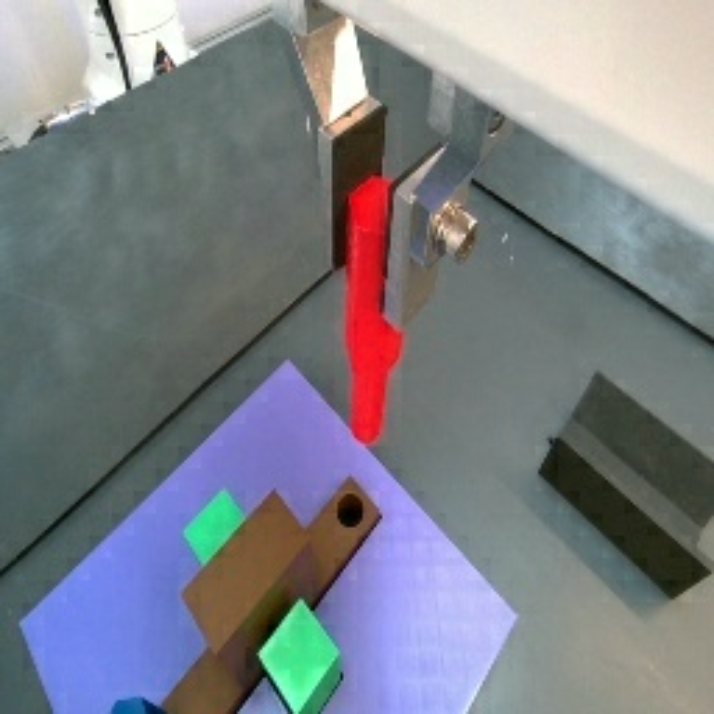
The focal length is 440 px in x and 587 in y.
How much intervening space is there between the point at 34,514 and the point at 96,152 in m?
0.235

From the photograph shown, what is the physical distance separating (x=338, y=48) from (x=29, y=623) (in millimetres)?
319

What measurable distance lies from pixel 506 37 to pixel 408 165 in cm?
52.9

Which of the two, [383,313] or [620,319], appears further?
[620,319]

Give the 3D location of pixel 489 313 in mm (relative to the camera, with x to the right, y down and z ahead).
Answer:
(156, -38, 483)

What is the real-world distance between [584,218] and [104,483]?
560 mm

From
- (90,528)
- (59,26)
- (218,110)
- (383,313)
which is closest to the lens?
(383,313)

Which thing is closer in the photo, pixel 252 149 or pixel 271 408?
pixel 271 408

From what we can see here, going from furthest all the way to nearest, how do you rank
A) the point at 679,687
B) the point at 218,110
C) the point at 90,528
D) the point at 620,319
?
the point at 620,319, the point at 218,110, the point at 90,528, the point at 679,687

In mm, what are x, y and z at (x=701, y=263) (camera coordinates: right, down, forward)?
(377, -77, 462)

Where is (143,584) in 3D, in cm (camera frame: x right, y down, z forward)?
(-13.7, 11.3, 29.0)

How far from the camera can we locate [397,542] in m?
0.305

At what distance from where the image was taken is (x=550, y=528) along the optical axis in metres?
0.366

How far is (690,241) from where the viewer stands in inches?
18.35

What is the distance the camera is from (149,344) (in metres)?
0.401

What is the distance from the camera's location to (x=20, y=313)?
349 millimetres

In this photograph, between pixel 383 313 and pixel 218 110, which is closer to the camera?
pixel 383 313

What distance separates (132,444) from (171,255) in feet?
0.446

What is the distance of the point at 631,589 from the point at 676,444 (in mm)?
102

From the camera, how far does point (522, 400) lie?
42.8 centimetres

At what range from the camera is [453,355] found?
454 mm

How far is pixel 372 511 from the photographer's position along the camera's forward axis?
0.307 meters

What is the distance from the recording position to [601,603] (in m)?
0.337
